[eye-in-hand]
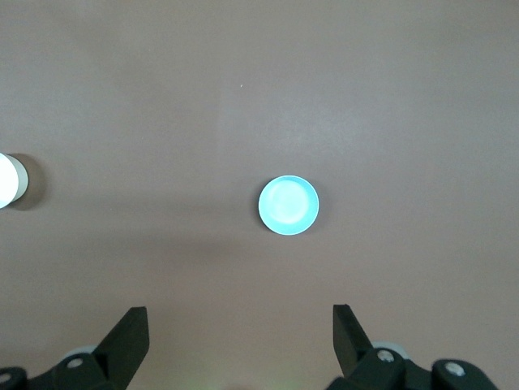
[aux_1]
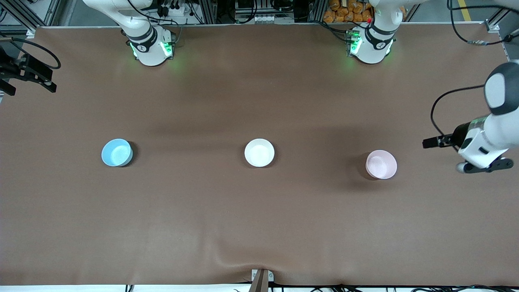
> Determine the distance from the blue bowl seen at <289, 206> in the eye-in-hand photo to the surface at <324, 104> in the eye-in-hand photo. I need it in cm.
22.3 centimeters
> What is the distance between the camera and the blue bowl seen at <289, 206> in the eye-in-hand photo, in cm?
66.4 centimeters
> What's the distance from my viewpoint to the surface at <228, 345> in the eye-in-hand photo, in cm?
71.0 centimeters
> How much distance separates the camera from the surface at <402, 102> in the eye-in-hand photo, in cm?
64.5 centimeters
